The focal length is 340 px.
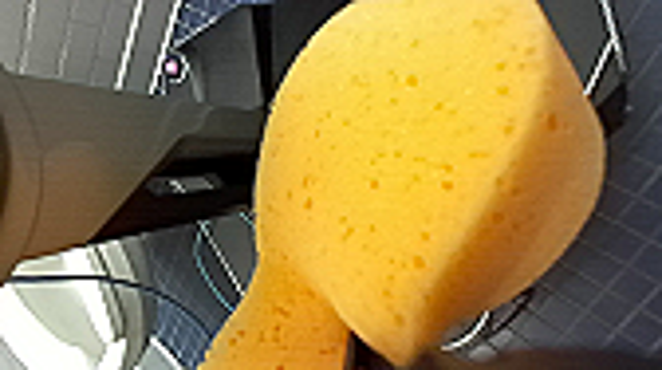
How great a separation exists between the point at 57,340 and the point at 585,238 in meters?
1.011

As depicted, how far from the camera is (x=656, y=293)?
56.2cm

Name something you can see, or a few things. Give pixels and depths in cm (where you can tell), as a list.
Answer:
- orange-yellow sponge [423, 179]
- floor [600, 285]: 59.3 cm

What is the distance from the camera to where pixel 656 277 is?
1.835 feet

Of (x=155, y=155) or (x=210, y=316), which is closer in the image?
(x=155, y=155)

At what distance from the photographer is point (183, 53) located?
617 mm

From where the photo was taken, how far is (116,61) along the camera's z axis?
110.3 centimetres

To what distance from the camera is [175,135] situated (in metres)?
0.192

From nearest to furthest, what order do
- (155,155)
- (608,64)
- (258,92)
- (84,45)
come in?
(155,155) → (608,64) → (258,92) → (84,45)

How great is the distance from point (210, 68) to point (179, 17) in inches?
21.59

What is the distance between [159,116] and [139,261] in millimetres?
534

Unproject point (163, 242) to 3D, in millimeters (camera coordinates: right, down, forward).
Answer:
(-495, 170, 1077)

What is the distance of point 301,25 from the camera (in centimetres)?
54.7

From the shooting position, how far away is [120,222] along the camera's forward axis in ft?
0.573

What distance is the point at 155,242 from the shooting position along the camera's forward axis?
43.20 inches

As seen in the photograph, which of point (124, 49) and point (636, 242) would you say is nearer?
point (636, 242)

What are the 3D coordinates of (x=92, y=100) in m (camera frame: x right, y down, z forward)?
(-0.108, -0.041, 0.161)

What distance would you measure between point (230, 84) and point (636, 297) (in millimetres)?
766
